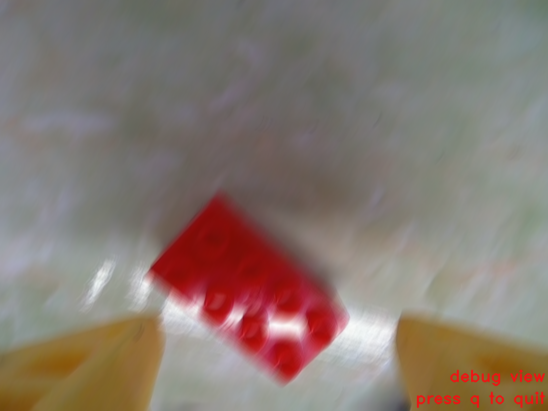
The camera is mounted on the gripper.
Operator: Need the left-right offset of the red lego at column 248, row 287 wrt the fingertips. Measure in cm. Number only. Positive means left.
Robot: +1.0
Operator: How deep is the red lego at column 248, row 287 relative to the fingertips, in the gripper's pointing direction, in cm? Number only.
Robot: 1.3
